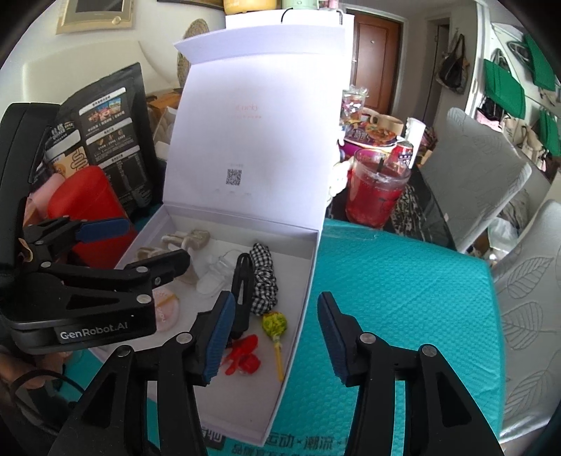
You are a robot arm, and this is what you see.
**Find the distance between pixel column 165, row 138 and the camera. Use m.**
0.306 meters

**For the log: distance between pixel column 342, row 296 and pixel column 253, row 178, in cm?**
17.2 centimeters

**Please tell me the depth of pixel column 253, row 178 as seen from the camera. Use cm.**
23.9 centimeters

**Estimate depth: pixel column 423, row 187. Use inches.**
16.4 inches

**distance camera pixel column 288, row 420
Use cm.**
15.5 centimeters

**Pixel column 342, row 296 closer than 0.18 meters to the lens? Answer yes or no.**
no

